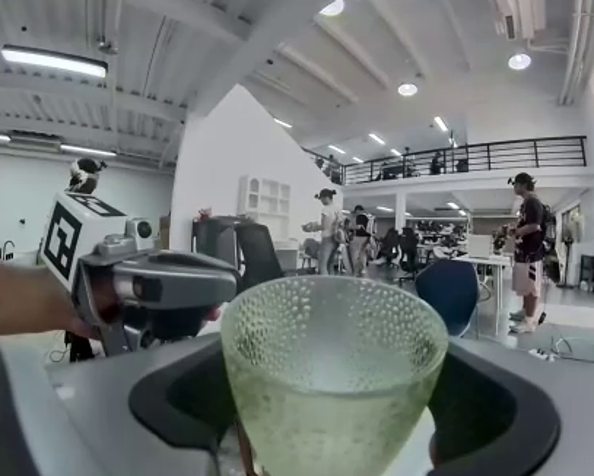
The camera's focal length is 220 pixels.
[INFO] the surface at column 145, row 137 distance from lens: 13.1 ft.
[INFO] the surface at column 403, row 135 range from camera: 24.8 ft.
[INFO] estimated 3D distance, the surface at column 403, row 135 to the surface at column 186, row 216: 27.3 ft.
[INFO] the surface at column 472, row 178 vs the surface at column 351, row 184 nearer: The surface at column 472, row 178.
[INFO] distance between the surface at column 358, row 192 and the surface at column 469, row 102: 15.1 ft.
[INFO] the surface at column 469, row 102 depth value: 14.8 ft.
